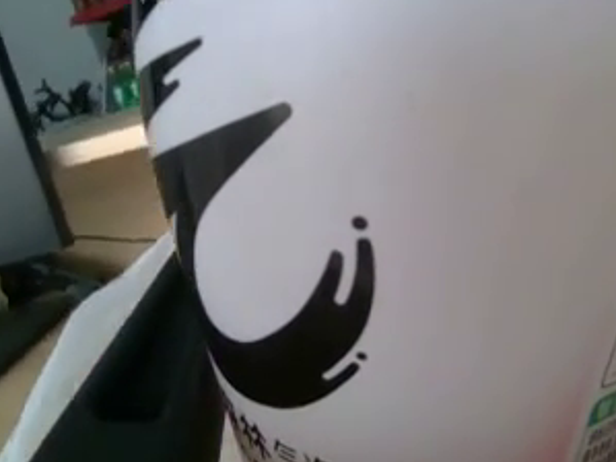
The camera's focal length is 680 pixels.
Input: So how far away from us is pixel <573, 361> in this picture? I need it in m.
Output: 0.066 meters
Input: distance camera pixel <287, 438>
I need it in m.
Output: 0.079 meters
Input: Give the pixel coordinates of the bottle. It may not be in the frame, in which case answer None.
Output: <431, 225>
